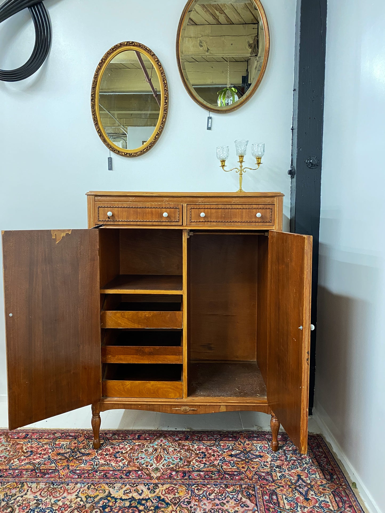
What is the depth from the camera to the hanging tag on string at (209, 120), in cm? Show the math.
Opposite edges: (209, 111), (208, 130)
Real size parallel to the image plane ≈ 11.6 cm
Size in the image = sqrt((209 - 208)^2 + (130 - 111)^2) = 19 px
Focal length ≈ 340 px
Distance = focal length * real size / size in the image = 340 * 11.6 / 19 = 207.6 cm
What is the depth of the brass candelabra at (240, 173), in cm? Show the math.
Opposite edges: (220, 163), (261, 163)
Real size parallel to the image plane ≈ 23.4 cm
Size in the image = 261 - 220 = 41 px
Distance = focal length * real size / size in the image = 340 * 23.4 / 41 = 194.0 cm
